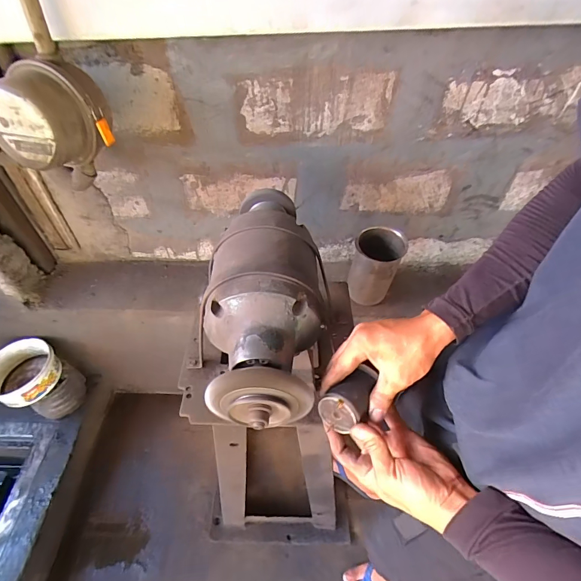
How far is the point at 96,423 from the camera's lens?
127.0 centimetres

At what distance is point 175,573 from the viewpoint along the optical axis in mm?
1054

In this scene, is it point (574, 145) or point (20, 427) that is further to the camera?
point (20, 427)

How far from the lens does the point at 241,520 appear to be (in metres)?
1.109

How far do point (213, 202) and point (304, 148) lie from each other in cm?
29.5

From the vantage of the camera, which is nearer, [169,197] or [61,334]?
[169,197]

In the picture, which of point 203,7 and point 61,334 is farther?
point 61,334

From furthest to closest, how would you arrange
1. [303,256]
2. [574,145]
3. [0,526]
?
1. [0,526]
2. [574,145]
3. [303,256]

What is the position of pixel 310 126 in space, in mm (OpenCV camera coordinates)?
(46, -387, 839)

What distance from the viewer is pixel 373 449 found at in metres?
0.393

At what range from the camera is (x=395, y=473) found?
1.221 feet

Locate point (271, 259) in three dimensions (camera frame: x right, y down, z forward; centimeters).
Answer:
(-2.5, -4.2, 46.8)

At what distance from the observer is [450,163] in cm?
90.7

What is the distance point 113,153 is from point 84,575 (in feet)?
3.995

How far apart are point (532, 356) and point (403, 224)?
76.6 cm

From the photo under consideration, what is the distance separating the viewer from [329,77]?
0.755 meters

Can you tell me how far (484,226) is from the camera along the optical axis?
1.051 m

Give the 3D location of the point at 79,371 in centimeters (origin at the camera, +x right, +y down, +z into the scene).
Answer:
(-79.1, 30.2, 130.2)

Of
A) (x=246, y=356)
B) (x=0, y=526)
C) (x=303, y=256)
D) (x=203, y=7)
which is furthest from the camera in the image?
(x=0, y=526)

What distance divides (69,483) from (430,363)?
127.5 cm

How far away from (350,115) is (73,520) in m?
1.431

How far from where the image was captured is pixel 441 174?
0.929 m

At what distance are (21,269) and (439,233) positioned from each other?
1222 millimetres
